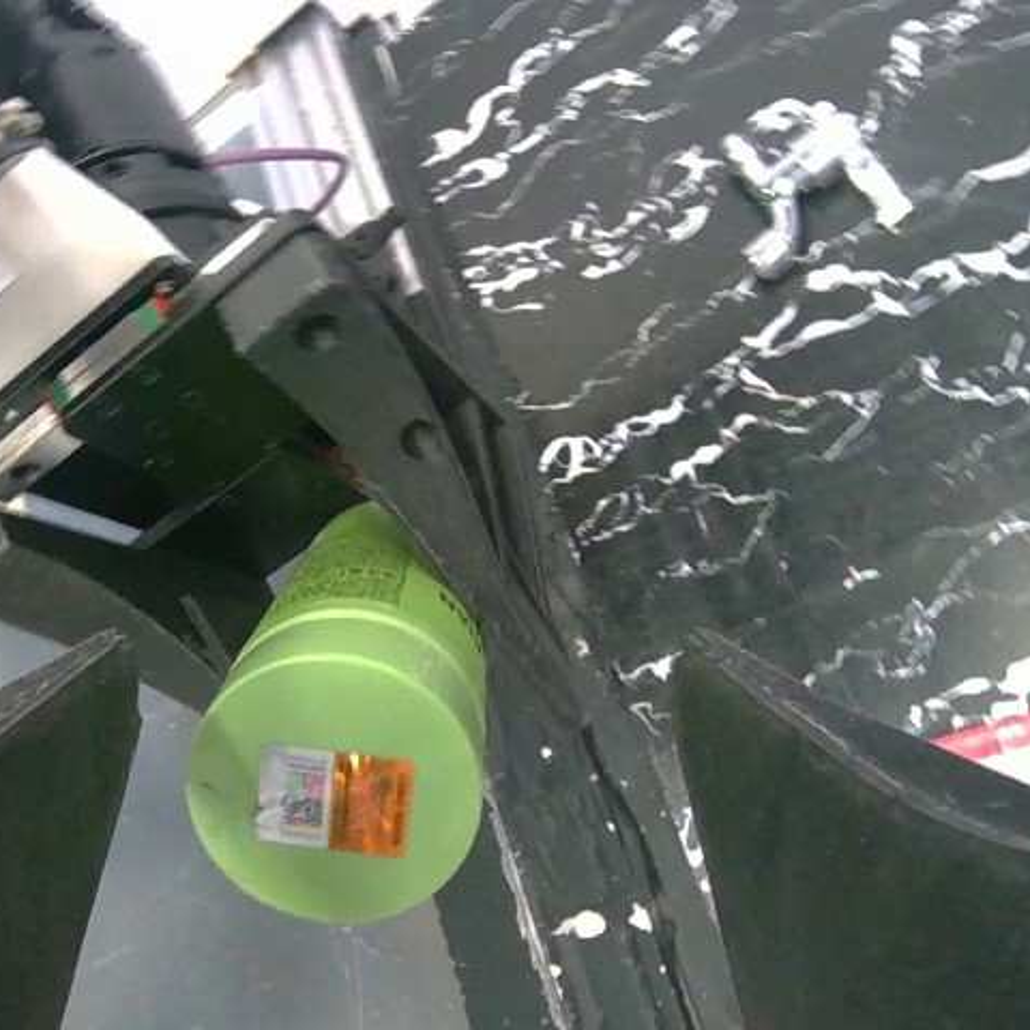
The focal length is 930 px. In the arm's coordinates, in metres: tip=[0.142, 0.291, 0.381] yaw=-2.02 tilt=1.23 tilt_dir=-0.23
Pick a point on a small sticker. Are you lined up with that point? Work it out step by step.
Small sticker: at (331, 799)
Spot straight below the gripper: (427, 649)
Offset right in the image ≈ -0.015 m
Offset up in the image ≈ -0.024 m
Image right, in the arm's axes = (cos(yaw), sin(yaw)) = (cos(-2.02), sin(-2.02)) = (-0.434, -0.901)
Image up, in the arm's axes = (-sin(yaw), cos(yaw)) = (0.901, -0.434)
Move = offset right * image right + offset up * image up = -0.015 * (-0.434, -0.901) + (-0.024) * (0.901, -0.434) = (-0.015, 0.024) m
Target = tip + move = (0.142, 0.291) + (-0.015, 0.024) = (0.127, 0.315) m
Distance to move = sqrt((-0.015)^2 + 0.024^2) = 0.028 m
Lined up (within 0.02 m)? 0.028 >= 0.02, so no
